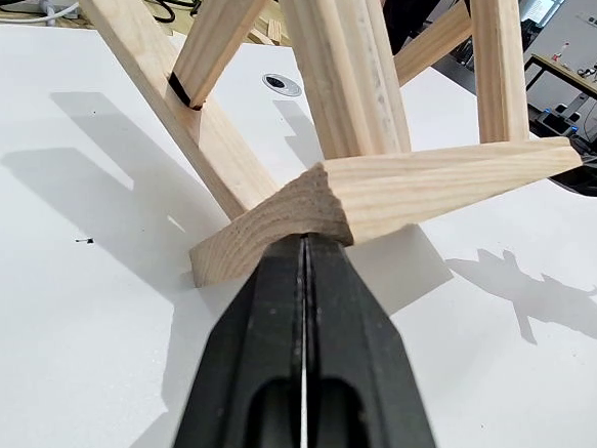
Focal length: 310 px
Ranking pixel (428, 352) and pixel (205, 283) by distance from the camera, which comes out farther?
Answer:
Pixel (428, 352).
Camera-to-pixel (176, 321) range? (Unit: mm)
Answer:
177 millimetres.
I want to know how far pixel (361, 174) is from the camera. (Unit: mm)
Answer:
90 millimetres.
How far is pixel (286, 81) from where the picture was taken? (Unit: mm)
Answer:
462 millimetres.
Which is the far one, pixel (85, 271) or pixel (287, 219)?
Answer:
Pixel (85, 271).
